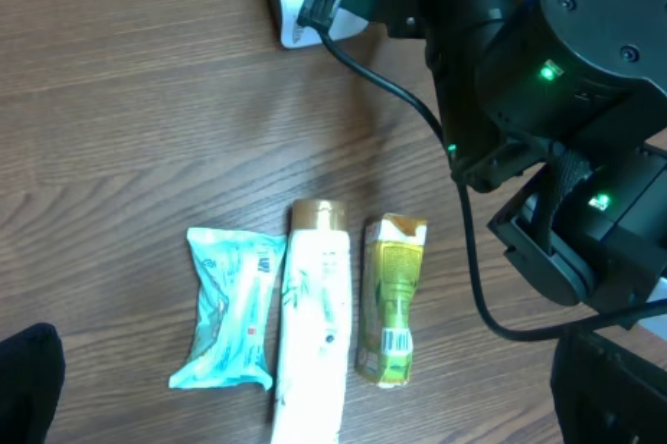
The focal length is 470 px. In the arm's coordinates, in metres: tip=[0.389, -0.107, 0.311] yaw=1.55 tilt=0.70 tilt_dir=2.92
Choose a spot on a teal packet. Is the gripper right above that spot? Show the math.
Teal packet: pixel (235, 255)
Spot straight below the gripper: (239, 307)
Error right in the image ~ -0.005 m
Error up in the image ~ 0.041 m
Image right, in the arm's axes = (cos(yaw), sin(yaw)) = (cos(1.55), sin(1.55)) = (0.021, 1.000)
Image up, in the arm's axes = (-sin(yaw), cos(yaw)) = (-1.000, 0.021)
Move = error right * image right + error up * image up = -0.005 * (0.021, 1.000) + 0.041 * (-1.000, 0.021) = (-0.041, -0.004) m
Target = tip + move = (0.389, -0.107) + (-0.041, -0.004) = (0.348, -0.111) m
Distance to move = sqrt((-0.041)**2 + (-0.004)**2) = 0.041 m
Lined up (within 0.02 m)? 0.041 >= 0.02, so no
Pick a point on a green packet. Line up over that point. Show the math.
Green packet: pixel (395, 234)
Spot straight below the gripper: (239, 307)
Error right in the image ~ 0.122 m
Error up in the image ~ 0.059 m
Image right, in the arm's axes = (cos(yaw), sin(yaw)) = (cos(1.55), sin(1.55)) = (0.021, 1.000)
Image up, in the arm's axes = (-sin(yaw), cos(yaw)) = (-1.000, 0.021)
Move = error right * image right + error up * image up = 0.122 * (0.021, 1.000) + 0.059 * (-1.000, 0.021) = (-0.056, 0.123) m
Target = tip + move = (0.389, -0.107) + (-0.056, 0.123) = (0.333, 0.016) m
Distance to move = sqrt((-0.056)**2 + 0.123**2) = 0.135 m
Lined up already (within 0.02 m)? 0.135 >= 0.02, so no
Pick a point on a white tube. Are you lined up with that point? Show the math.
White tube: pixel (316, 314)
Spot straight below the gripper: (239, 307)
Error right in the image ~ 0.060 m
Error up in the image ~ -0.005 m
Image right, in the arm's axes = (cos(yaw), sin(yaw)) = (cos(1.55), sin(1.55)) = (0.021, 1.000)
Image up, in the arm's axes = (-sin(yaw), cos(yaw)) = (-1.000, 0.021)
Move = error right * image right + error up * image up = 0.060 * (0.021, 1.000) + (-0.005) * (-1.000, 0.021) = (0.006, 0.060) m
Target = tip + move = (0.389, -0.107) + (0.006, 0.060) = (0.395, -0.047) m
Distance to move = sqrt(0.006**2 + 0.060**2) = 0.060 m
Lined up (within 0.02 m)? 0.060 >= 0.02, so no
